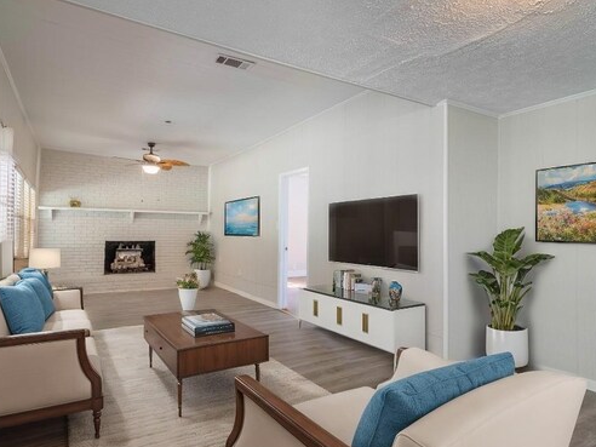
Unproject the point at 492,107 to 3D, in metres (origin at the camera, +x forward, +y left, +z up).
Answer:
(3.70, -1.85, 1.11)

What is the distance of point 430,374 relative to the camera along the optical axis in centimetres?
125

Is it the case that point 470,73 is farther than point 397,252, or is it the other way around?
point 397,252

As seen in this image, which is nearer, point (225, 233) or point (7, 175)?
point (7, 175)

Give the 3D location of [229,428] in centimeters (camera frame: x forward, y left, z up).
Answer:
(240, 44, -130)

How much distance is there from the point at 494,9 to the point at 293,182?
7.84m

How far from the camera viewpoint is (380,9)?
2.14 meters

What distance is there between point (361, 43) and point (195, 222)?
23.7ft

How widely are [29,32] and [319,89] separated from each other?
269cm

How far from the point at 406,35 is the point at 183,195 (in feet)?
24.0

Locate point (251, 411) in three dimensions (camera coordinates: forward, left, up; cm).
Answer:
(166, 20, -82)

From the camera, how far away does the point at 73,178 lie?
7.84 m

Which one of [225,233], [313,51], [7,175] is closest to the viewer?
[313,51]

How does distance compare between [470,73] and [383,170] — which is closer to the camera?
[470,73]

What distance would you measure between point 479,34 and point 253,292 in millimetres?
5464

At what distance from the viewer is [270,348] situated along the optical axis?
4.05 metres

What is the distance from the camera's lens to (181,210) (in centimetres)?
883

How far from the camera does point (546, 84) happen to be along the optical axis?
312 cm

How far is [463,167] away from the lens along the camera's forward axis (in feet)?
12.1

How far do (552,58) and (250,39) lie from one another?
2.07 m

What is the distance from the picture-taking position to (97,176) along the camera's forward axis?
8.08m

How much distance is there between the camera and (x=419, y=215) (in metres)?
3.83

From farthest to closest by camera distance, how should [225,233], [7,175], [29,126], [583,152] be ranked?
[225,233], [29,126], [7,175], [583,152]
